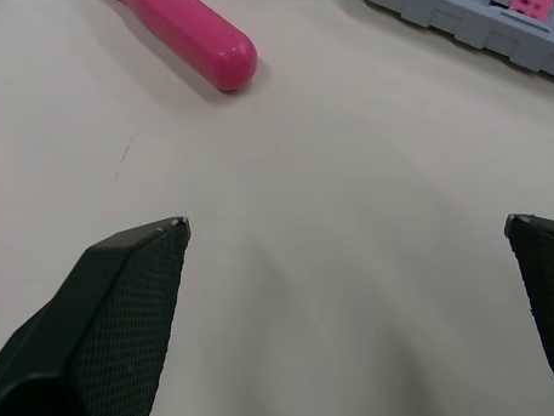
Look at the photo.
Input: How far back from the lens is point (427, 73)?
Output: about 0.199 metres
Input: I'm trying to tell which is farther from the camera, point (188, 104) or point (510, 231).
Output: point (188, 104)
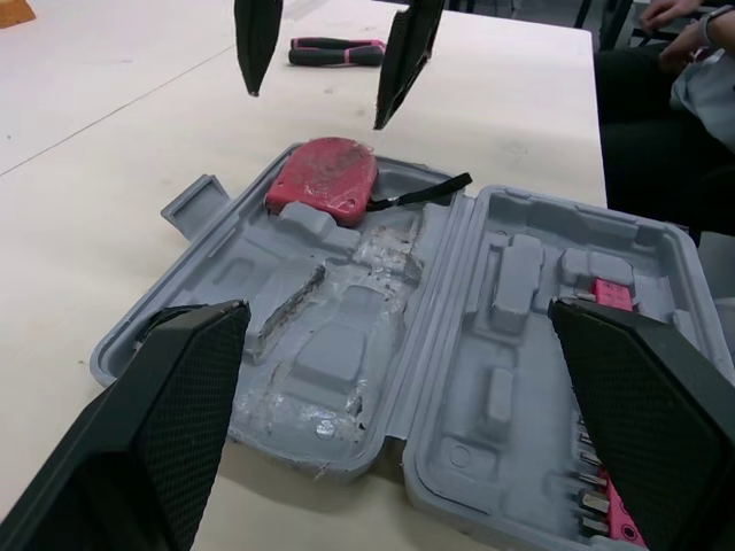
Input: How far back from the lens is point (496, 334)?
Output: about 0.206 metres
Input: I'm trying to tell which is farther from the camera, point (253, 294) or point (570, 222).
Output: point (570, 222)
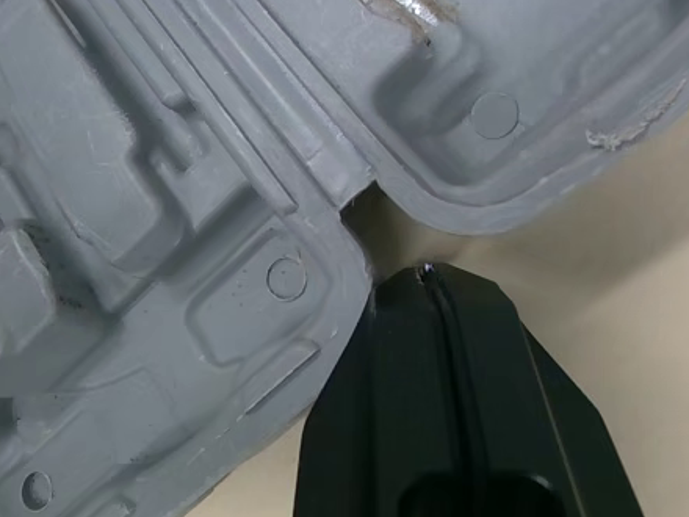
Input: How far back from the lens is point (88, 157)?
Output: about 0.117 metres
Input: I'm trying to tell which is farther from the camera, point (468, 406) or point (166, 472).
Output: point (166, 472)
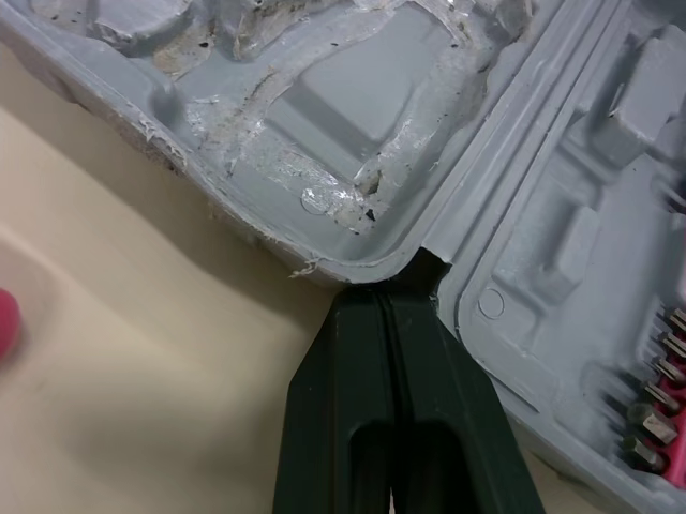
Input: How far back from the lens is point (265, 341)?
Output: about 0.100 metres
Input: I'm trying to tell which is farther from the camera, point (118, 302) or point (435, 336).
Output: point (118, 302)
